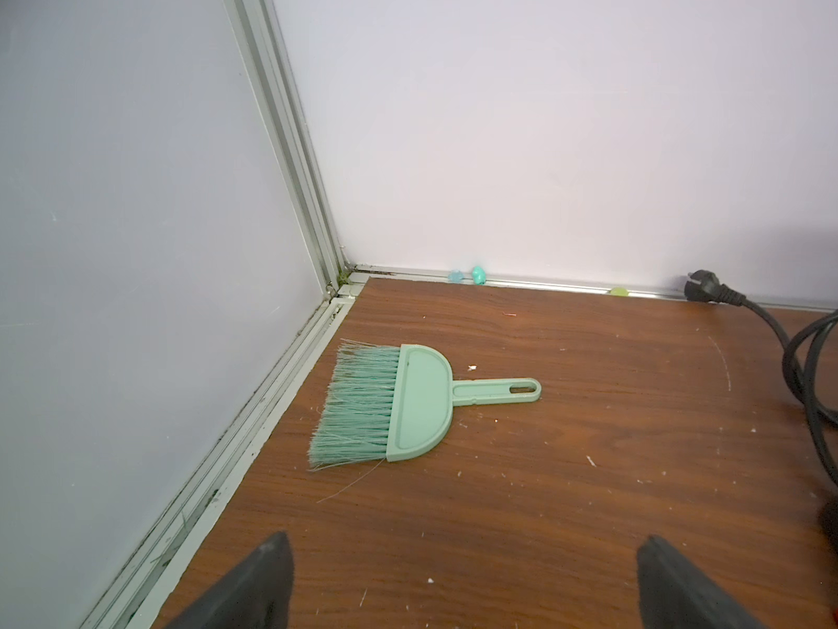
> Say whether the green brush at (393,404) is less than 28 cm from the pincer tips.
Yes
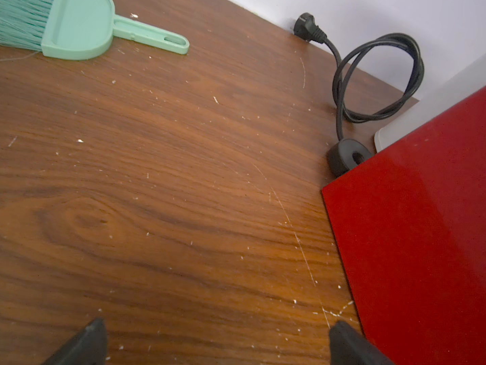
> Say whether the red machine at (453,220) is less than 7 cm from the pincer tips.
No
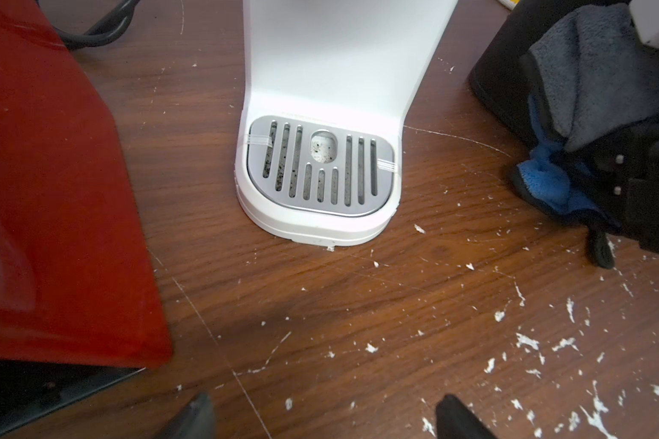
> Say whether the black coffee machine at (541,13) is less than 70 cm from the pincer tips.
Yes
